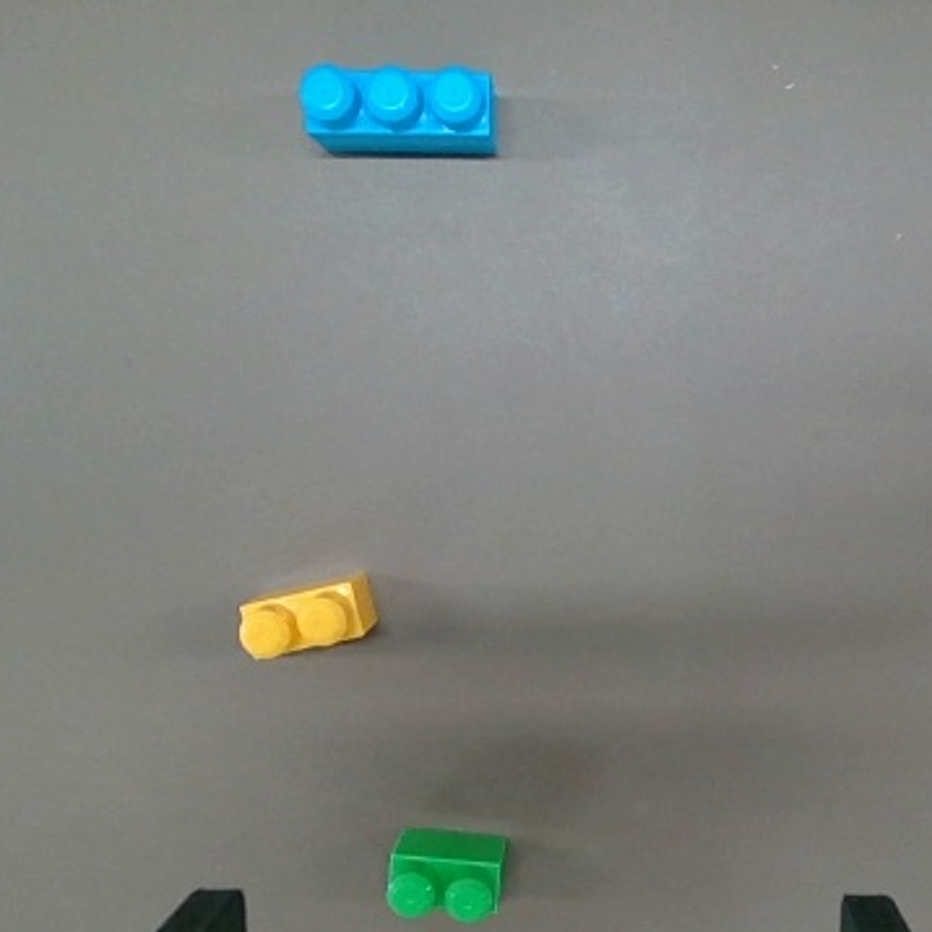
[request] If objects in the photo were listed from top to bottom, which of the yellow block at column 282, row 623 or the green brick at column 451, row 870 would come later?
[reply] the green brick
[request] With pixel x growing to the right, is the x of the green brick at column 451, row 870 minus the x of the yellow block at column 282, row 623 negative or positive?
[reply] positive
[request] Which is horizontally closer to the image's left edge, the green brick at column 451, row 870 or the yellow block at column 282, row 623?
[reply] the yellow block
